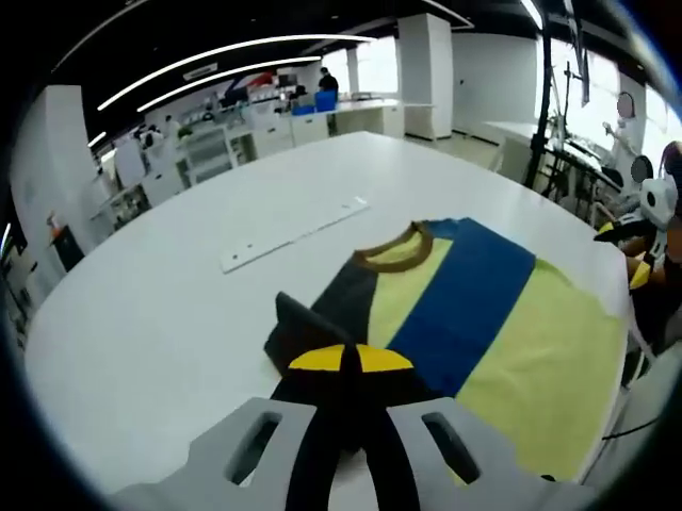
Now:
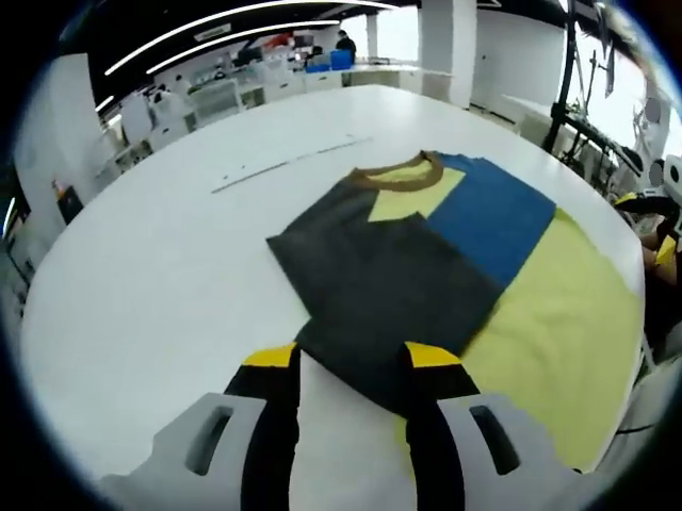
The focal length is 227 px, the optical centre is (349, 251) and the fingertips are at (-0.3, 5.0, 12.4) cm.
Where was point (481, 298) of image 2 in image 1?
[466, 362]
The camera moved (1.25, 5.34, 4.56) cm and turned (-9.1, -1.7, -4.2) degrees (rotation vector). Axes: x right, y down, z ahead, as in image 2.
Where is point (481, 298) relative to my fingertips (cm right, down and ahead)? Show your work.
In image 1: (466, 362)
Lens distortion: too large to triangulate
Depth ≈ 15.4 cm
Right of the camera ≈ 10.3 cm
Down from the camera ≈ 3.7 cm
Offset = (right, down, depth) - fingertips = (10.3, 3.7, 15.4) - (-0.3, 5.0, 12.4) = (10.6, -1.3, 3.0) cm
Between the fingers? no
